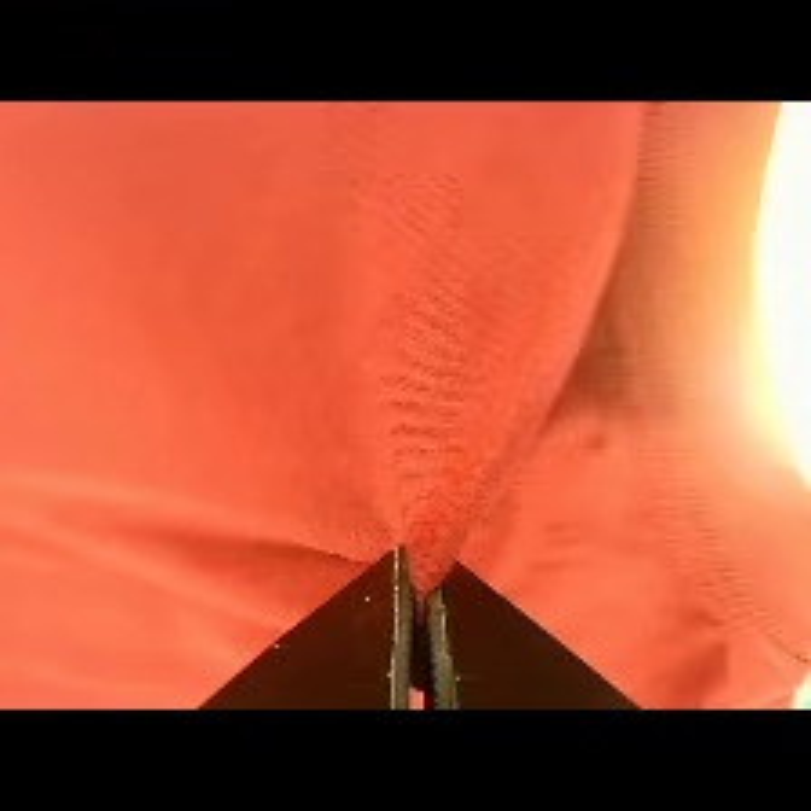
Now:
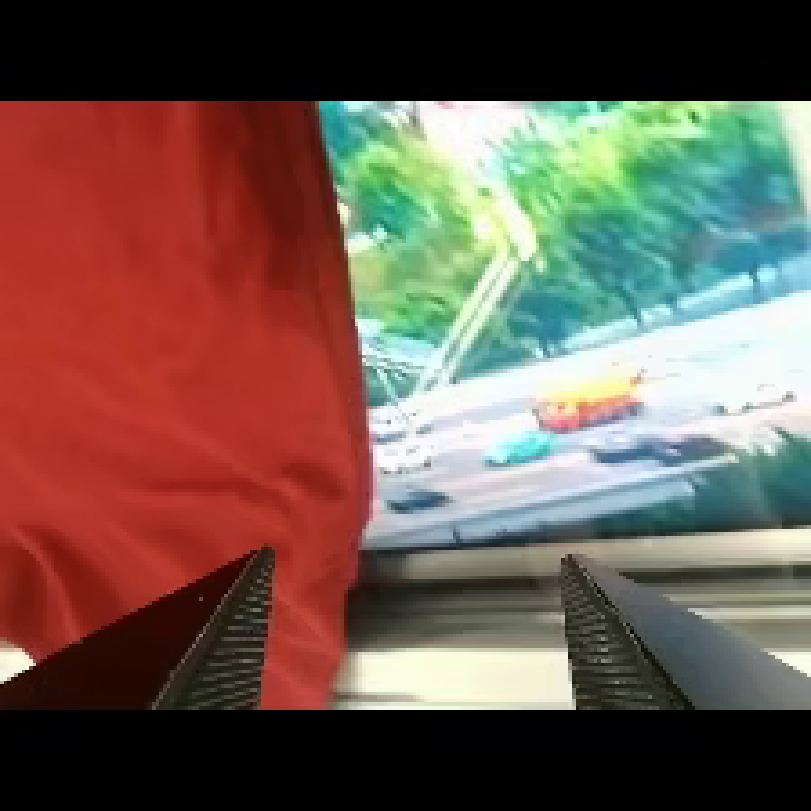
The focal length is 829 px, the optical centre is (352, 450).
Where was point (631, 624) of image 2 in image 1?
on the gripper
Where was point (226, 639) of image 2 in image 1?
on the gripper
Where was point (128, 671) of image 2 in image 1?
on the gripper
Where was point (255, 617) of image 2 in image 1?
on the gripper
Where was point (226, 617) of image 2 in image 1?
on the gripper
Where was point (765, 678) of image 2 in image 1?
on the gripper
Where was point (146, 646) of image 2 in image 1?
on the gripper
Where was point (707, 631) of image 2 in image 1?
on the gripper
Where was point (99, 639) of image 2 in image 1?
on the gripper
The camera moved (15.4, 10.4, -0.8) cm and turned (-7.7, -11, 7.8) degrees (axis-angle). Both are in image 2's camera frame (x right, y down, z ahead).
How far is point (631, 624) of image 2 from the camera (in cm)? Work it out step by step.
Match in image 1: it moves with the camera, so can't triangulate
Depth by eye ≈ 12.8 cm
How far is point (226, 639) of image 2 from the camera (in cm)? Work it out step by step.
Match in image 1: it moves with the camera, so can't triangulate
Depth by eye ≈ 13.6 cm
